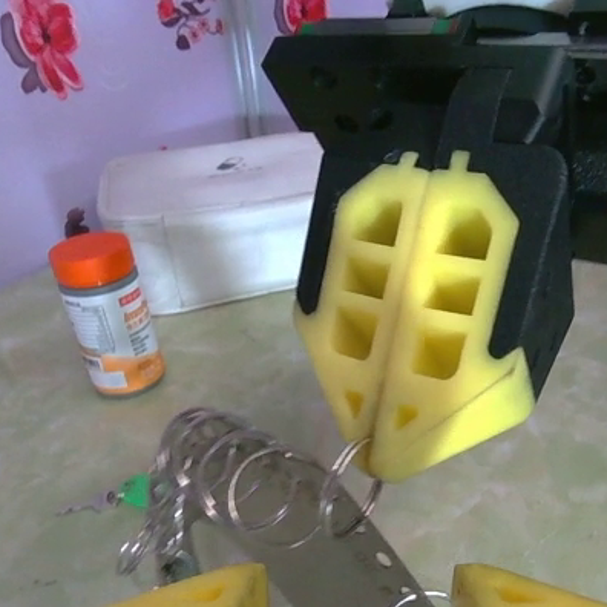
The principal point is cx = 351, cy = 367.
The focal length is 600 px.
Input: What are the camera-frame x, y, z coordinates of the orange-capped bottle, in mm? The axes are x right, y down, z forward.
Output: -162, -35, 397
